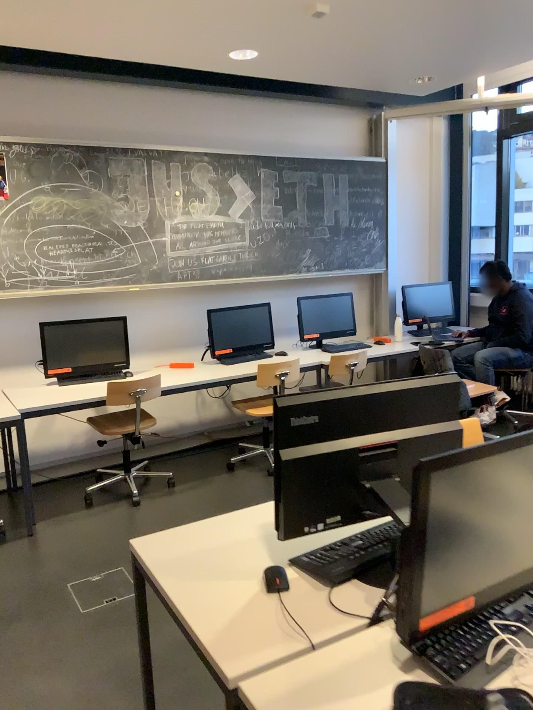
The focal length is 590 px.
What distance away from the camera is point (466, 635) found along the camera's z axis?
1224mm

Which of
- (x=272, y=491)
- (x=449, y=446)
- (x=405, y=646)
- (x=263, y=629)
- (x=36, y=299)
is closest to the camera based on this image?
(x=405, y=646)

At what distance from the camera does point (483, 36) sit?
11.9 ft

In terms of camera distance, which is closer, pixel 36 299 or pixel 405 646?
pixel 405 646

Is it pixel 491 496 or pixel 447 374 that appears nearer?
pixel 491 496

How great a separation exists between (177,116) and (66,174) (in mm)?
1121

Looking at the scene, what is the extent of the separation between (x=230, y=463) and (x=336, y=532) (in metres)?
2.89

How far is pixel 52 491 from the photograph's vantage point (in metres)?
4.05

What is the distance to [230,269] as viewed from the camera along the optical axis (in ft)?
15.8

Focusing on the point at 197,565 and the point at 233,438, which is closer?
the point at 197,565

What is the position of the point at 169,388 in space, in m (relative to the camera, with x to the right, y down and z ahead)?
(-0.66, 0.28, 4.09)

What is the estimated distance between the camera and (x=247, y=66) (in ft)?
13.3

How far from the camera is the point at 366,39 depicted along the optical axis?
3.56 metres

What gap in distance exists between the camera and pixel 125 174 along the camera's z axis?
4.30 m

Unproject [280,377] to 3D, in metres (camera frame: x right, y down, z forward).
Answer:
(0.11, 0.21, 4.20)

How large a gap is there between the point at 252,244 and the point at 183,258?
0.64 m

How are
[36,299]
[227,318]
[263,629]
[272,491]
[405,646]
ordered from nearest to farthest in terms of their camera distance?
[405,646]
[263,629]
[272,491]
[36,299]
[227,318]

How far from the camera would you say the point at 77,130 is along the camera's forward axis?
430cm

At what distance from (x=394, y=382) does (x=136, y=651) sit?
5.16 feet

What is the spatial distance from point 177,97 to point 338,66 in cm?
132

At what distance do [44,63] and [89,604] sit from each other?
344cm

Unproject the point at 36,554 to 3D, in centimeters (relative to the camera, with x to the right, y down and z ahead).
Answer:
(-123, 111, 317)

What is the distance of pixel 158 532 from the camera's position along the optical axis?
1.79 m
